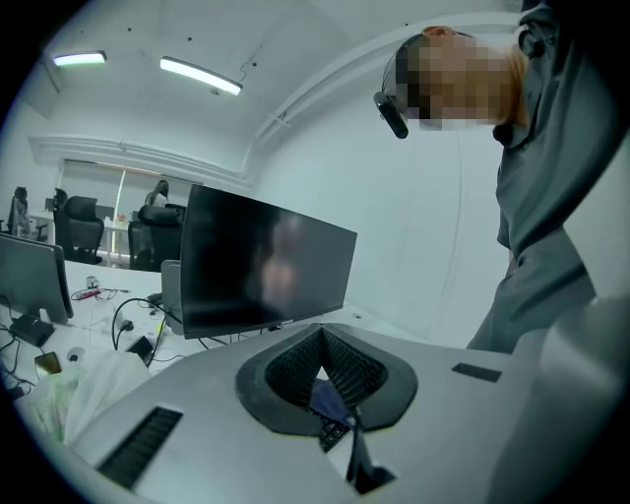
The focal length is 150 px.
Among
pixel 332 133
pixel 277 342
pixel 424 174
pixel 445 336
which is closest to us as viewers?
pixel 277 342

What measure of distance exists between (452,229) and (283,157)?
2.419 m

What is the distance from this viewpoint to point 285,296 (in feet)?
1.472

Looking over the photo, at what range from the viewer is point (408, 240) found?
81.4 centimetres

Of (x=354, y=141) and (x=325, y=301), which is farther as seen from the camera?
(x=354, y=141)

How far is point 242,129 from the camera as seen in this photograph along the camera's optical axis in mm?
2219

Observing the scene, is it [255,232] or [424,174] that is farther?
[424,174]

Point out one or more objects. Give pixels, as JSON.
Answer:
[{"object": "cloth", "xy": [327, 399]}]

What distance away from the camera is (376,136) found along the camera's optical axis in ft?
3.360

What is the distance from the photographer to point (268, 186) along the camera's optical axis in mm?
2372

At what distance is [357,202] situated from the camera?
1.116 m

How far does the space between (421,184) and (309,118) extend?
2072 mm

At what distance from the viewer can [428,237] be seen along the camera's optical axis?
2.381 feet

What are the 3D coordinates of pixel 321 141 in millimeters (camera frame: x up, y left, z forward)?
(1318, -53, 1537)

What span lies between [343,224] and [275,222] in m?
0.886

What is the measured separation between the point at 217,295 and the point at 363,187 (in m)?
1.159

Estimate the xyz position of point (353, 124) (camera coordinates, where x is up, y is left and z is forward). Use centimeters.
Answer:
(128.4, -37.2, 120.8)

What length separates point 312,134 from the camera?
1.696 meters
